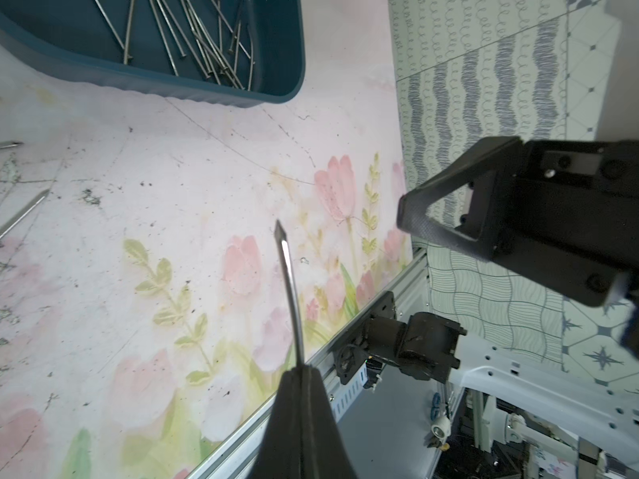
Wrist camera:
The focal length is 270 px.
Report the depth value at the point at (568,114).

49.5 centimeters

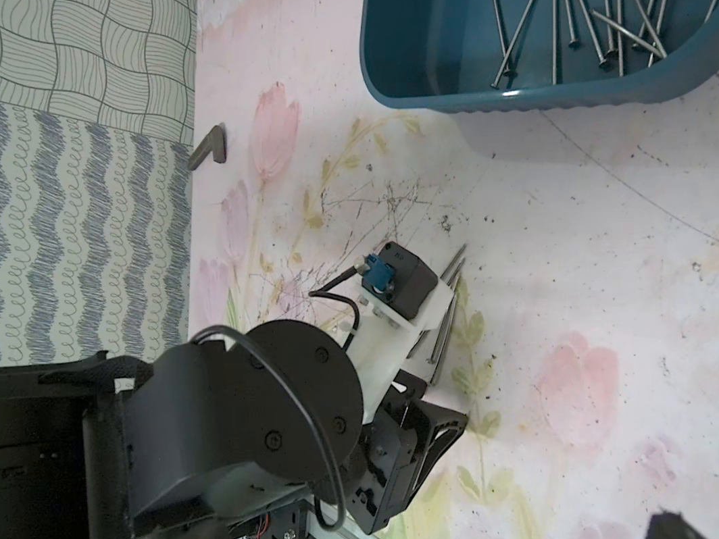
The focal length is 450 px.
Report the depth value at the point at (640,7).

23.8 centimeters

